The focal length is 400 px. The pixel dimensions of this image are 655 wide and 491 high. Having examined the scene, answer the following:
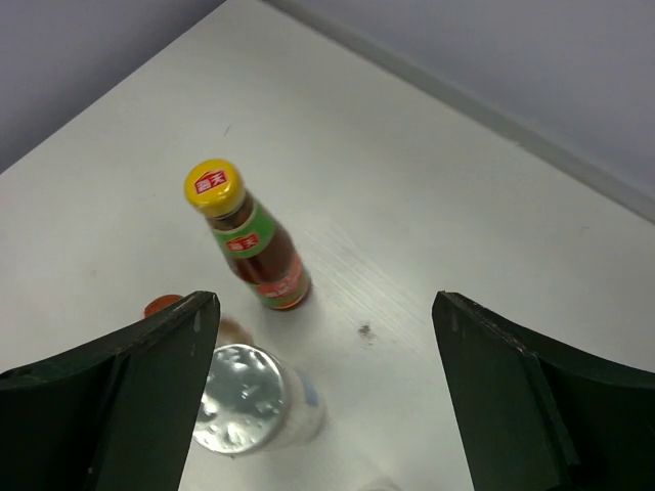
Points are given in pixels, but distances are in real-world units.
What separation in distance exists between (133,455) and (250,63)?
1.752ft

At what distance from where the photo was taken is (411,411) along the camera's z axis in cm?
33.5

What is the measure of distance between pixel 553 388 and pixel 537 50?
0.405 m

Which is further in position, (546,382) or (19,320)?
(19,320)

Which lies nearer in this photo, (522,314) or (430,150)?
(522,314)

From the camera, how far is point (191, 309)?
12.4 centimetres

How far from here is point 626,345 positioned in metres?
0.334

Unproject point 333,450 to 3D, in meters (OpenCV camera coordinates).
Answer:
(0.008, 0.170, 0.330)

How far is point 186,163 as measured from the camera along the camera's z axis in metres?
0.477

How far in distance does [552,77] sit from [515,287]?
207 millimetres

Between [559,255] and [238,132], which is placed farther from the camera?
[238,132]

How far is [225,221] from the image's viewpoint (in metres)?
0.242

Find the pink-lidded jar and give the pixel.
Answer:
[164,306]

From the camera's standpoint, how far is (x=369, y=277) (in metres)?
0.389

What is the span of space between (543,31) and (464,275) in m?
0.232

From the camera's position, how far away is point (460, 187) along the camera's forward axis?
1.366ft

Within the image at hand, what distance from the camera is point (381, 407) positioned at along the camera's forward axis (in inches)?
13.37

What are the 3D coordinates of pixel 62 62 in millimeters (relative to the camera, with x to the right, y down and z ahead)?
(-344, -239, 525)
